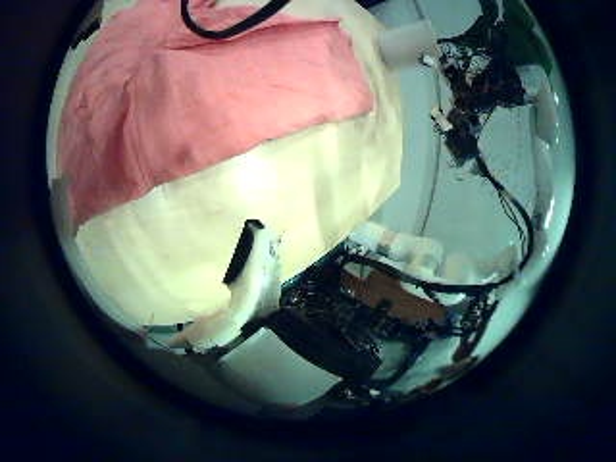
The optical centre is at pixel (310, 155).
1. Now find how far the spot at pixel (418,168) is from the spot at pixel (328,24).
approx 111.2 centimeters
2. What's the depth to the spot at pixel (439,162)?
The camera is 80.9 centimeters from the spot at pixel (439,162).
3. Measure the spot at pixel (230,128) to the spot at pixel (428,72), straight line.
The distance is about 116.8 centimeters.
4. Report the depth value at the spot at pixel (418,168).
Roughly 93.8 centimeters.
